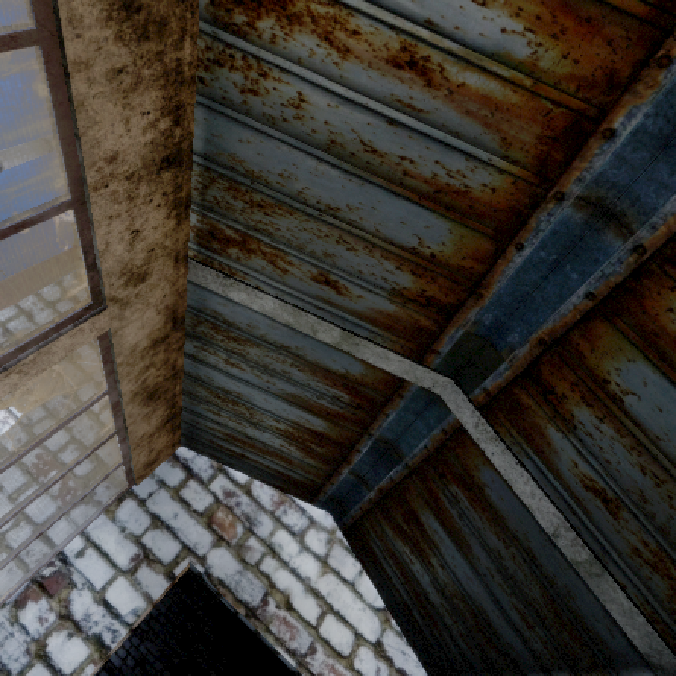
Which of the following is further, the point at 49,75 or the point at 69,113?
the point at 69,113

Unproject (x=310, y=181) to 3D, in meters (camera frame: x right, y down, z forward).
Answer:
(-0.13, -0.75, 2.26)

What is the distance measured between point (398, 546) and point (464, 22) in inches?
165

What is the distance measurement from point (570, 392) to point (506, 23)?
1690 mm

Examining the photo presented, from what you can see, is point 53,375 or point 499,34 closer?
point 499,34

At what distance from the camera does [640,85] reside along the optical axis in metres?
1.49

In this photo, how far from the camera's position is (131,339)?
314cm

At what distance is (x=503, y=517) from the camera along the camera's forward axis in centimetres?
319

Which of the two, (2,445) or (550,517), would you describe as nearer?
(550,517)

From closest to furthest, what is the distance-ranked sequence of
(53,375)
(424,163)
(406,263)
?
(424,163) < (406,263) < (53,375)

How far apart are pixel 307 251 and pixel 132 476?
11.7 ft

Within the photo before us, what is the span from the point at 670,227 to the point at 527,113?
0.68 metres

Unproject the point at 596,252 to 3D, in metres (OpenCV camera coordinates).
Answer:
(1.09, -0.36, 1.98)

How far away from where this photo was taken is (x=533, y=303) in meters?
2.34

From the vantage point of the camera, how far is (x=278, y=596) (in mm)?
5136

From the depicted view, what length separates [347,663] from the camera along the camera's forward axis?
4998mm

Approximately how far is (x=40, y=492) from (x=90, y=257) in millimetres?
2179

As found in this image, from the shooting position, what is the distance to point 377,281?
8.62 ft

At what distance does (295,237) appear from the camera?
2.58 m

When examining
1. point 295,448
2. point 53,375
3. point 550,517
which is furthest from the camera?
point 53,375

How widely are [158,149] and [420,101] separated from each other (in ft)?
3.91

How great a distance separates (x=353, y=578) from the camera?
538 centimetres

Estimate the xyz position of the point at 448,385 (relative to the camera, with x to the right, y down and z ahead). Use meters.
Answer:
(0.70, 0.28, 3.08)
